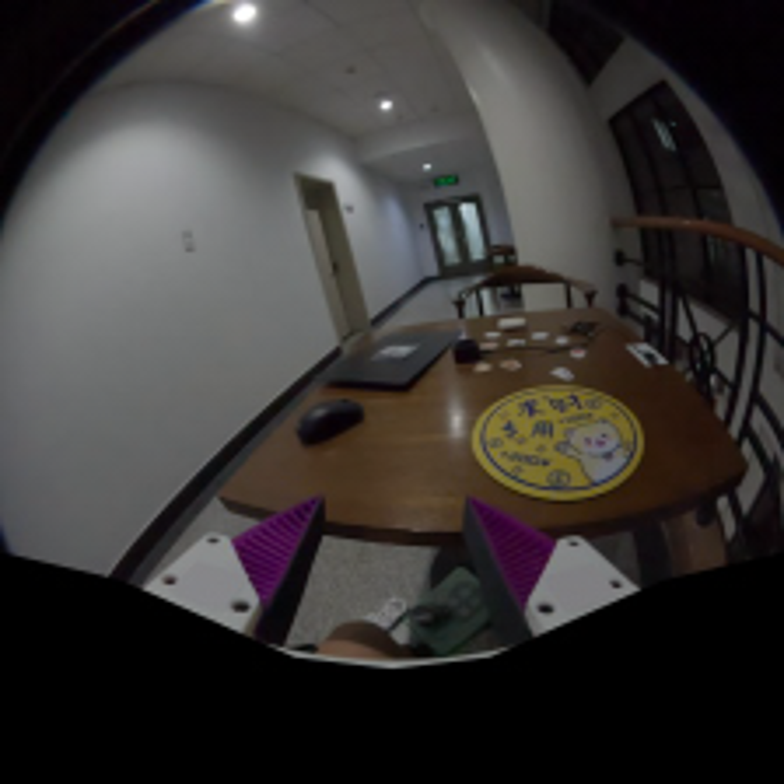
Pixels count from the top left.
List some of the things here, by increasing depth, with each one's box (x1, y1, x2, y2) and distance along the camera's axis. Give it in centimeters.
- round yellow mat: [472, 385, 644, 500]; 31.3 cm
- small white card: [626, 343, 668, 368]; 44.0 cm
- black computer mouse: [298, 399, 364, 444]; 44.9 cm
- small black box: [452, 340, 483, 364]; 57.6 cm
- black laptop: [322, 329, 462, 388]; 64.2 cm
- wooden chair: [452, 266, 598, 318]; 135.8 cm

